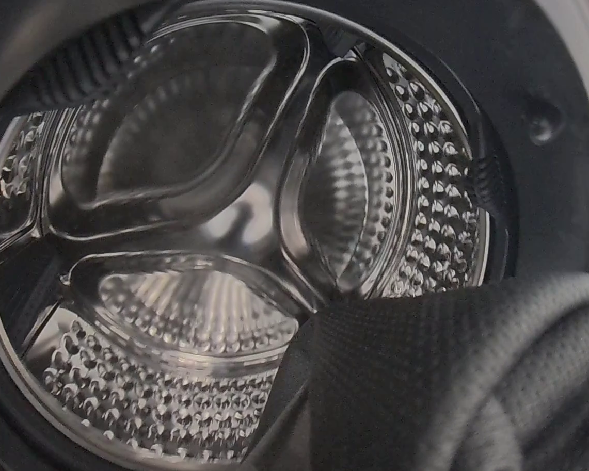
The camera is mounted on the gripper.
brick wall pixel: brick wall not visible
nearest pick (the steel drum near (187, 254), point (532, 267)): point (532, 267)
